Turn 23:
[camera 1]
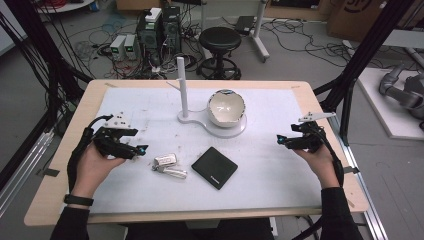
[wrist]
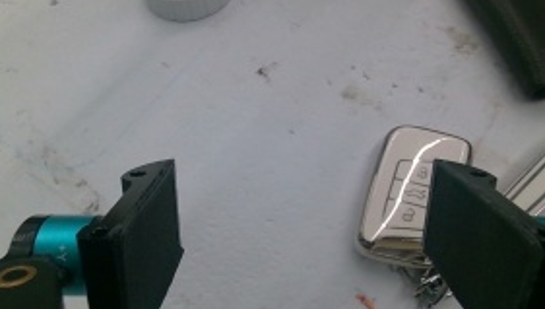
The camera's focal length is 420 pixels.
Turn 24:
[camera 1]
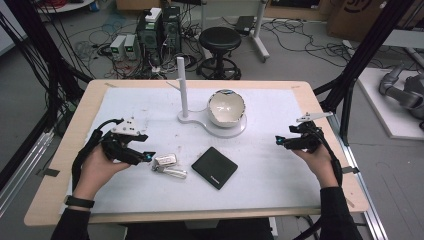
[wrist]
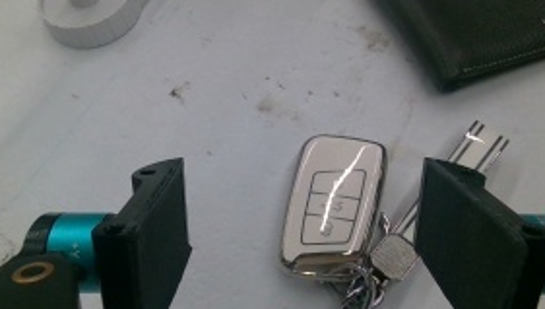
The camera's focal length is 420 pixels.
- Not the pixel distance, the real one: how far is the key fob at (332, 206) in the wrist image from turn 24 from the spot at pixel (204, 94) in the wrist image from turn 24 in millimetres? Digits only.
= 99
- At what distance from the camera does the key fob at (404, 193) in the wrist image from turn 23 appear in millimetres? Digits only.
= 181
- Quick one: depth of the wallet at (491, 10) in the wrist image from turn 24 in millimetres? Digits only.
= 226
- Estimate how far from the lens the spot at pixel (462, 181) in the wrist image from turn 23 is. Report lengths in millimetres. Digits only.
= 95
